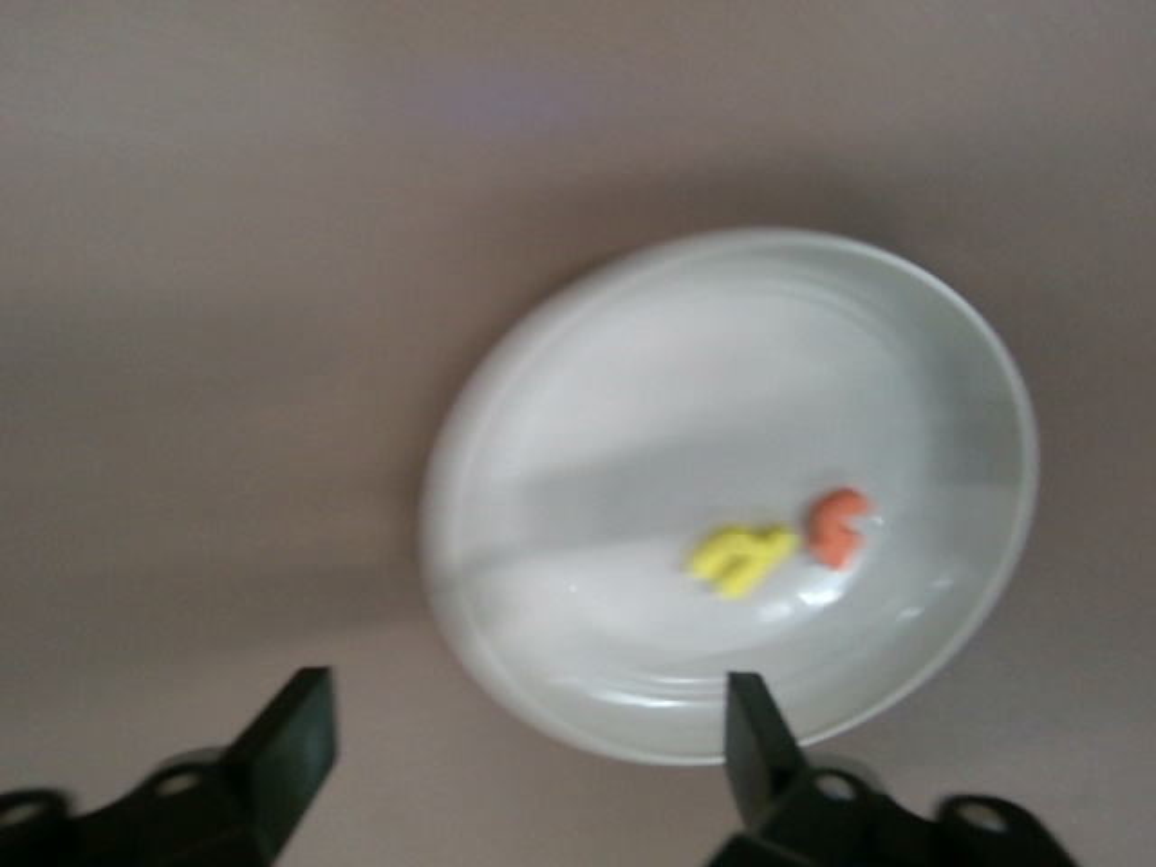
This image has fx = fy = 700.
Quick one: is the blurred orange letter under 0.9 cm wide?
Options: No | Yes
Answer: No
What is the true length of the blurred orange letter, not its size in pixels?
Options: 1.7 cm | 0.6 cm | 1.0 cm | 2.9 cm
Answer: 2.9 cm
Range to the beige plate?
Options: 23.7 cm | 36.3 cm
Answer: 23.7 cm
How far would I have to move to get from the beige plate at (542, 472) to the blurred orange letter at (837, 526) in a straight line?
Options: 10.6 cm | 50.6 cm | 23.2 cm | 4.9 cm
Answer: 10.6 cm
